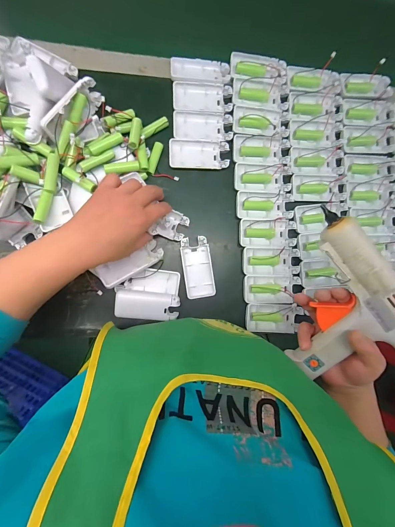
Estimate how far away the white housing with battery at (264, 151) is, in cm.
42.8
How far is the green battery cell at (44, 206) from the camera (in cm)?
34.7
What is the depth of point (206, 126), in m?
0.402
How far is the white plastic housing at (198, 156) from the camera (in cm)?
41.7
